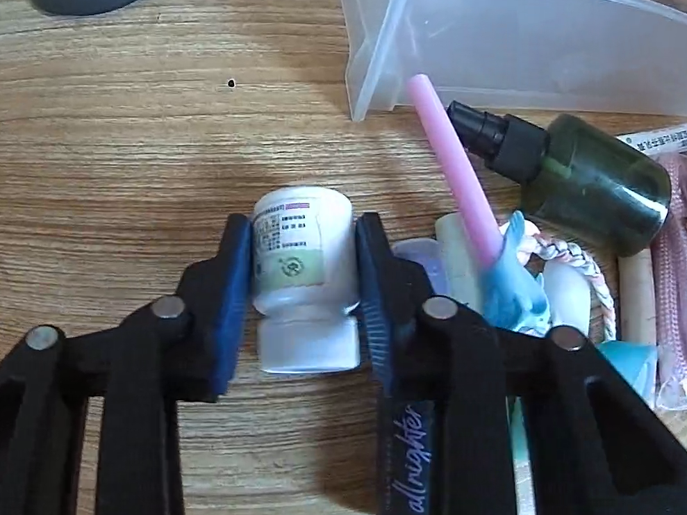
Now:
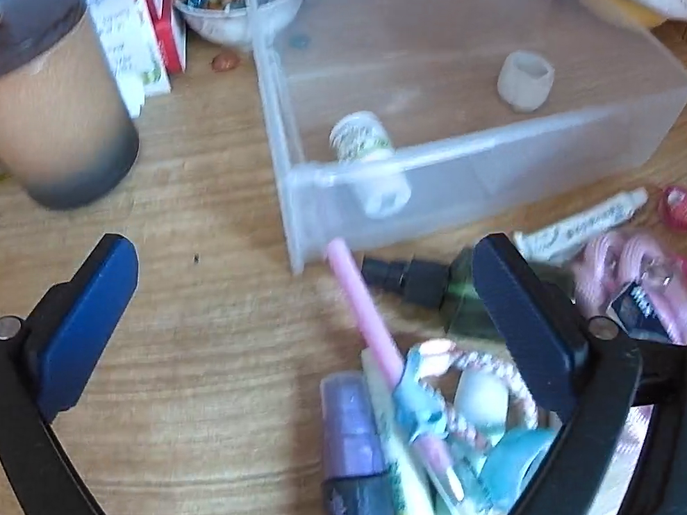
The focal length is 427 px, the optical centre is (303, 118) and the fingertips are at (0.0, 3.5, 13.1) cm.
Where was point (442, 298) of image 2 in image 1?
[536, 171]
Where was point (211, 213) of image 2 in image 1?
[254, 39]
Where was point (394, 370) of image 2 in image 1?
[493, 239]
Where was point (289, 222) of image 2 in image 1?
[384, 25]
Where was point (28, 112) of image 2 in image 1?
out of view
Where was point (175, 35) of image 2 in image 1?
out of view
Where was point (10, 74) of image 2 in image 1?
out of view
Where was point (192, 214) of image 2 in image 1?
[231, 37]
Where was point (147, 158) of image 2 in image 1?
out of view
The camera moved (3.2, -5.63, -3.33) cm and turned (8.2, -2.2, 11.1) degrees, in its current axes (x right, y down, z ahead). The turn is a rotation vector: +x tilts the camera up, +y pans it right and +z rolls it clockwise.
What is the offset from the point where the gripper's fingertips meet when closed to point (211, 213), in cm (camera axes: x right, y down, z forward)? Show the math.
In image 1: (254, 39)
Lens distortion: small
Corrected for the turn = (254, 39) rotated by (-8.2, 2.2, -11.1) degrees = (263, 110)
Parallax in y = 110 - 213 = -103 px
Pixels from centre = 110 - 118 = -8 px
Depth = (focal length * move down - pixels from centre * move ahead) / parallax = (427 * (-5.63) - (-8) * (-3.33)) / (-103) = (-2404.01 - 26.64) / (-103) = -2430.65 / (-103) = 23.6 cm
Right of the camera: about -5.3 cm
Down from the camera: about 5.4 cm
Offset = (right, down, depth) - fingertips = (-5.3, 5.4, 23.6) - (0.0, 3.5, 13.1) = (-5.3, 1.9, 10.5) cm
Is that point where the fingertips would close? no
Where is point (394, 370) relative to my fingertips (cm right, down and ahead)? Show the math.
In image 1: (493, 239)
Lens distortion: large, but it has little effect on this depth
Corrected for the turn = (493, 239) rotated by (-8.2, 2.2, -11.1) degrees = (550, 267)
Parallax in x = 550 - 394 = 156 px
Pixels from centre = 550 - 303 = 247 px
Depth = (focal length * move right - pixels from centre * move ahead) / parallax = (427 * 3.2 - 247 * (-3.33)) / 156 = (1366.4 - (-822.51)) / 156 = 2188.91 / 156 = 14.0 cm
Right of the camera: about 3.5 cm
Down from the camera: about 9.6 cm
Offset = (right, down, depth) - fingertips = (3.5, 9.6, 14.0) - (0.0, 3.5, 13.1) = (3.5, 6.1, 0.9) cm
Is that point where the fingertips would close? no
